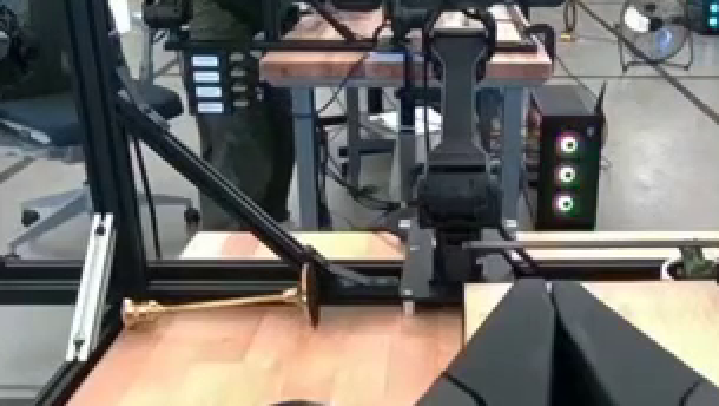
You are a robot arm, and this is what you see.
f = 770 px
How far is the spot at (126, 249) from me, looking through this camera?
1: 0.567 m
2: 0.856 m

2

For this image, determine the depth of the spot at (267, 93).
1: 2.207 m
2: 3.102 m

1

Looking from the camera, how much further away is the spot at (541, 211) than the spot at (618, 244)?
1: 0.731 m
2: 1.134 m
3: 2.730 m
4: 1.759 m

4

Depth-wise, which is further back, the spot at (53, 402) or the spot at (656, 388)?
1: the spot at (656, 388)
2: the spot at (53, 402)

2

I'd like the distance from the camera to the spot at (406, 298).
1: 0.418 m
2: 0.830 m

2

